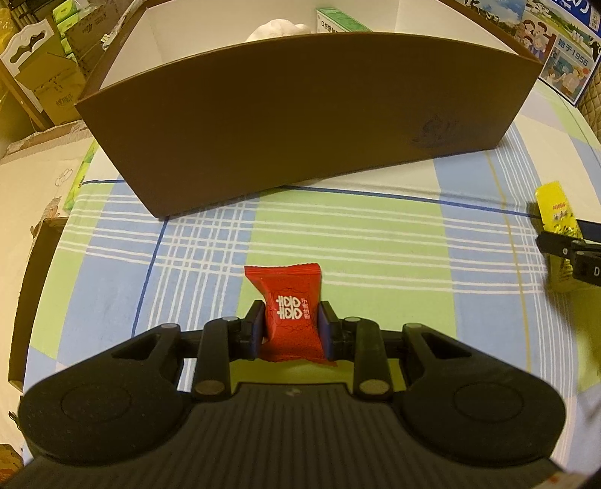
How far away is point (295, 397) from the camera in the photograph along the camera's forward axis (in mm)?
58

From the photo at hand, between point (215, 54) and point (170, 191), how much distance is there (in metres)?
0.103

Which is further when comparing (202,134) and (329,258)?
(329,258)

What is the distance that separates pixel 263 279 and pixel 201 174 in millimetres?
81

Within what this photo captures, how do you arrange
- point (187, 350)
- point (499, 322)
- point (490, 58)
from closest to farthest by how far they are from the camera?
point (187, 350) < point (490, 58) < point (499, 322)

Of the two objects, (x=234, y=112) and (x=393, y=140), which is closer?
(x=234, y=112)

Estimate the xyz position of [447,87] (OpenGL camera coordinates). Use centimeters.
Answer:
(10.1, 10.6, -15.0)

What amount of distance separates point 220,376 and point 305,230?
0.142 meters

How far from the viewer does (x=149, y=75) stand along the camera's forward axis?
0.324ft

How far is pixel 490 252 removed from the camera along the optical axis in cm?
18.8

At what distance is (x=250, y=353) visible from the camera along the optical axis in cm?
10.4

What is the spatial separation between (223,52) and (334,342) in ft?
0.440

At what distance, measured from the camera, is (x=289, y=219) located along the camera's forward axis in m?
0.203

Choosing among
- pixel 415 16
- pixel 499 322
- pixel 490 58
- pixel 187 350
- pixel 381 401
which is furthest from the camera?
pixel 415 16

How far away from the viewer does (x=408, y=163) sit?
8.84 inches

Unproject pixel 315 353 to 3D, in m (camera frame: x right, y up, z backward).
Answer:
(0.008, -0.054, -0.132)

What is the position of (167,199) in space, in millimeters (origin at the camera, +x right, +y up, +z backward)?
(-94, 32, -182)

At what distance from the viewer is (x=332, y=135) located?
0.569 feet

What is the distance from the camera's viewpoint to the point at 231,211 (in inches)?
8.11

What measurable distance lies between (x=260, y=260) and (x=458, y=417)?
0.158 m

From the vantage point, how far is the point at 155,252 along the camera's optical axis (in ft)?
0.626

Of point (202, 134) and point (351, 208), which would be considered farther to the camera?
point (351, 208)

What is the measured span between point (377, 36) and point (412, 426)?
15.8 centimetres
